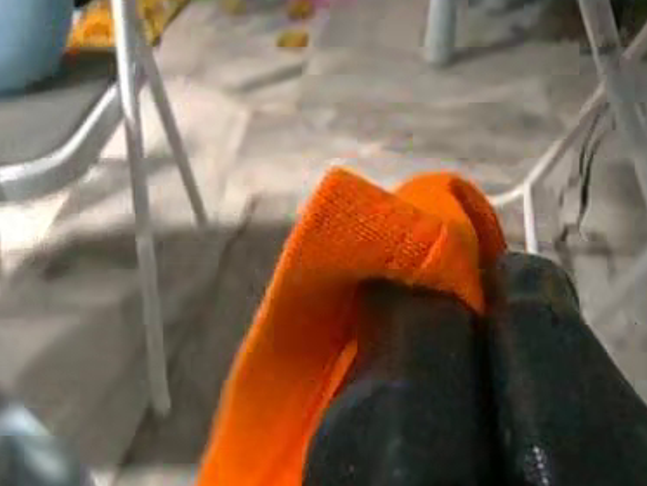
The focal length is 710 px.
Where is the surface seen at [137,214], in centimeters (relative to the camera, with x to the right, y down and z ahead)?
(-24.6, -3.8, 99.7)

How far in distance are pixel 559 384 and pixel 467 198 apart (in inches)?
1.53

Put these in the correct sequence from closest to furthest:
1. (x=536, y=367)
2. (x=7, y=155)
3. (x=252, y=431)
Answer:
(x=536, y=367) → (x=252, y=431) → (x=7, y=155)

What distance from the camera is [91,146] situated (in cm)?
86.8

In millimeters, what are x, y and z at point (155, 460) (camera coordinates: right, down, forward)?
(-226, 298, 1009)

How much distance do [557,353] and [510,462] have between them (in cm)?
1.2

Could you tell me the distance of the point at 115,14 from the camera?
0.956 m

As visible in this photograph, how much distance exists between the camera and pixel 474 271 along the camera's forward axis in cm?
7.9

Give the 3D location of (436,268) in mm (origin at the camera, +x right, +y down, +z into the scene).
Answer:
(12, 3, 77)

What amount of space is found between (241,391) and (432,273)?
3.2cm

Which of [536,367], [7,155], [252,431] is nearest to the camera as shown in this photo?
[536,367]

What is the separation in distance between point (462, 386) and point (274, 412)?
1.40 inches

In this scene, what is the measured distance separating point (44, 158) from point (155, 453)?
16.89 inches

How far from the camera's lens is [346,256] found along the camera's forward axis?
0.079m

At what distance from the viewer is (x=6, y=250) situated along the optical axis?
1.369m

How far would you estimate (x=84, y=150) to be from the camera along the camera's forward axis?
2.819 feet

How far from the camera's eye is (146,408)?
1076 millimetres

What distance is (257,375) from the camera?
9.2 centimetres

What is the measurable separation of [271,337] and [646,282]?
76.7cm

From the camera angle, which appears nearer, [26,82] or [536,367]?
[536,367]

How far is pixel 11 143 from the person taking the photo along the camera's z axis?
87.4cm

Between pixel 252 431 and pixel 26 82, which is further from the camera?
pixel 26 82

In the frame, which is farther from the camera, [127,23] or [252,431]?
[127,23]
